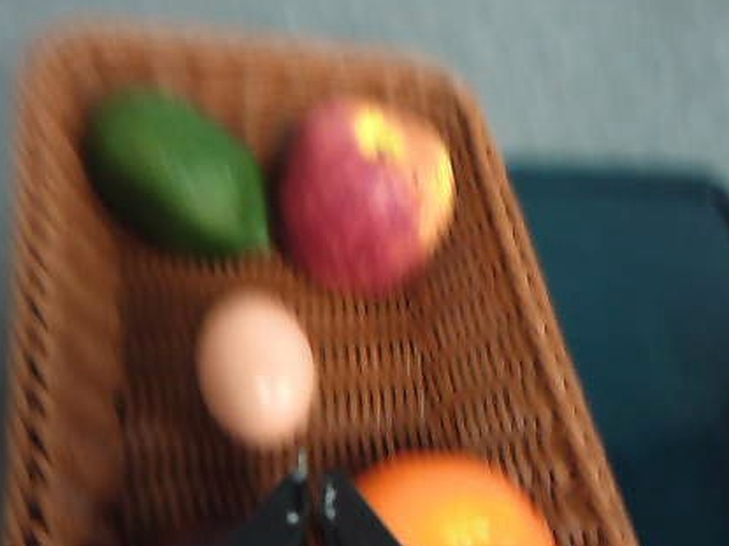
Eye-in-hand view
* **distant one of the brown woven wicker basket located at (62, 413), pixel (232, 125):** Pixel (232, 125).
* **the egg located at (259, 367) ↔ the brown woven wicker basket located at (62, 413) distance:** 6.6 cm.
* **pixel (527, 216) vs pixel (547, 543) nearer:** Pixel (547, 543).
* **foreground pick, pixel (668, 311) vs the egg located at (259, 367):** The egg located at (259, 367).
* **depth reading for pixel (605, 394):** 37.0 cm.
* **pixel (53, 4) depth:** 38.8 cm.
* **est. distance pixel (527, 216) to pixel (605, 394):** 9.7 cm.
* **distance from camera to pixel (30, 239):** 25.3 cm.
